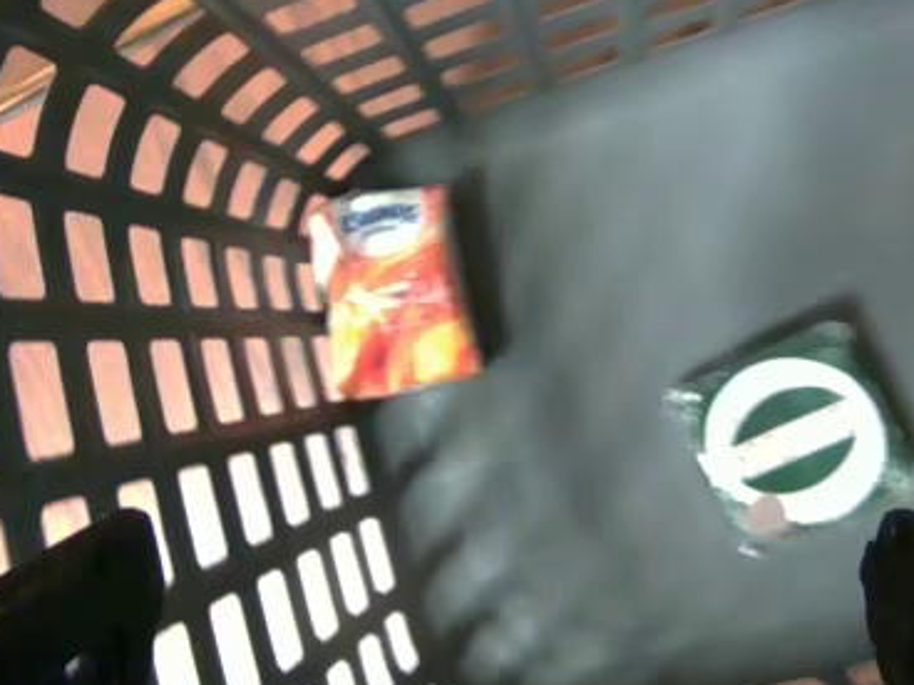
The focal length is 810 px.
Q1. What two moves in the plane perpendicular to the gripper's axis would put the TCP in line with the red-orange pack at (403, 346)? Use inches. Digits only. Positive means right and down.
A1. -1.4, 3.2

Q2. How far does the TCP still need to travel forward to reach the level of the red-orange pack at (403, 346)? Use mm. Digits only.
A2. 182

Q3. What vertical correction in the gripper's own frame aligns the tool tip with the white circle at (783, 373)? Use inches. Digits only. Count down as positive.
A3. 3.3

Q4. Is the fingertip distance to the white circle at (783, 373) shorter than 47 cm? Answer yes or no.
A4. Yes

